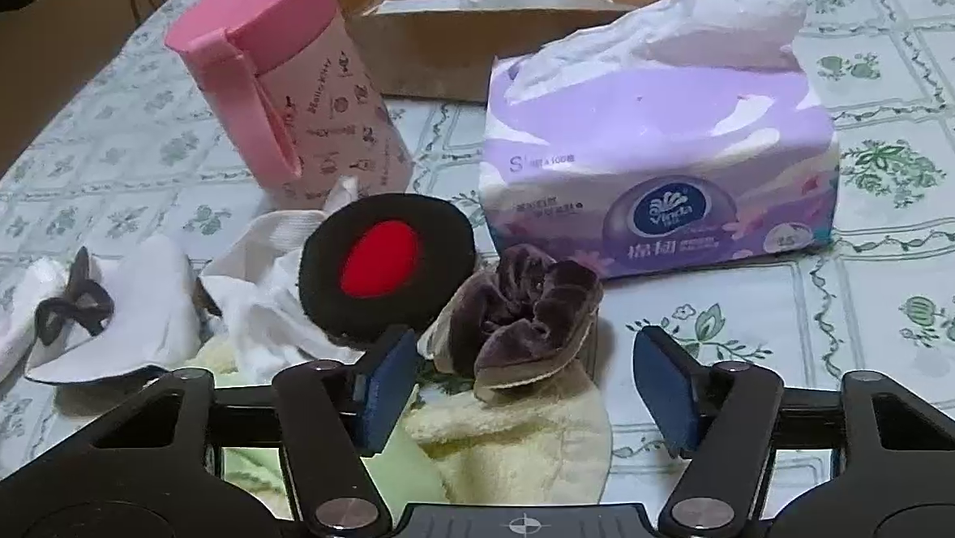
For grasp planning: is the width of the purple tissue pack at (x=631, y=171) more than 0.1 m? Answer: no
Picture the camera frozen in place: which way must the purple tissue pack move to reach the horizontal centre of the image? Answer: left
